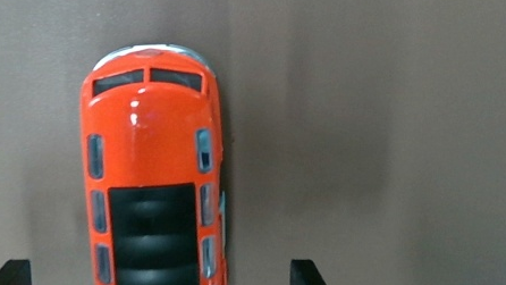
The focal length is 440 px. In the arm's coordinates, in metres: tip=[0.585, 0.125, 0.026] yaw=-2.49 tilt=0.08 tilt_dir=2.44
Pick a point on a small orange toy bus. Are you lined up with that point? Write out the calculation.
Small orange toy bus: pixel (152, 223)
Going straight down, the gripper lands at: (162, 267)
Offset right in the image ≈ -0.001 m
Offset up in the image ≈ 0.027 m
Image right, in the arm's axes = (cos(yaw), sin(yaw)) = (cos(-2.49), sin(-2.49)) = (-0.795, -0.606)
Image up, in the arm's axes = (-sin(yaw), cos(yaw)) = (0.606, -0.795)
Move = offset right · image right + offset up · image up = -0.001 · (-0.795, -0.606) + 0.027 · (0.606, -0.795) = (0.017, -0.021) m
New position = tip + move = (0.585, 0.125) + (0.017, -0.021) = (0.602, 0.104) m
Distance to move = √(0.017² + (-0.021)²) = 0.027 m
Lined up (within 0.02 m)? 0.027 ≥ 0.02, so no
